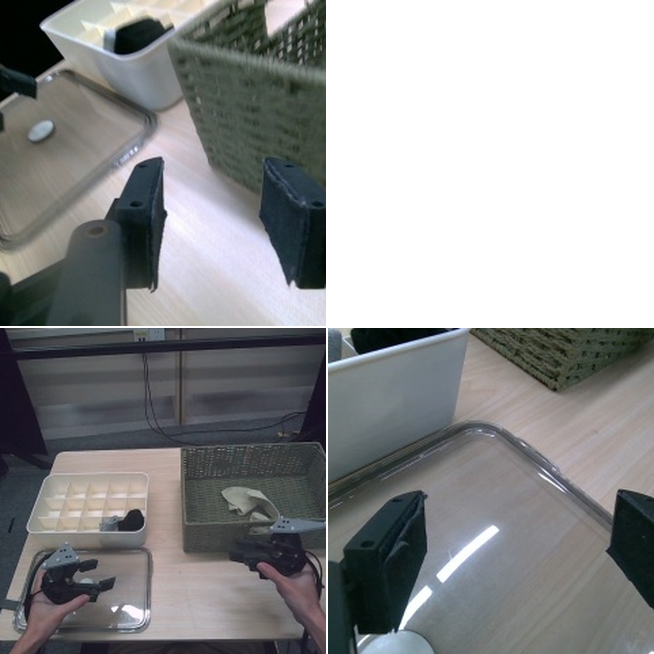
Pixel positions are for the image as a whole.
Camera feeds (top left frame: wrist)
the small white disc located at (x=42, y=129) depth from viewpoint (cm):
40
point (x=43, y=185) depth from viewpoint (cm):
33
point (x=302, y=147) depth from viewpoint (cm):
15
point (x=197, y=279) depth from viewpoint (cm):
20
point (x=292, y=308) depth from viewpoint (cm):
17
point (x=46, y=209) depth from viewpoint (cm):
30
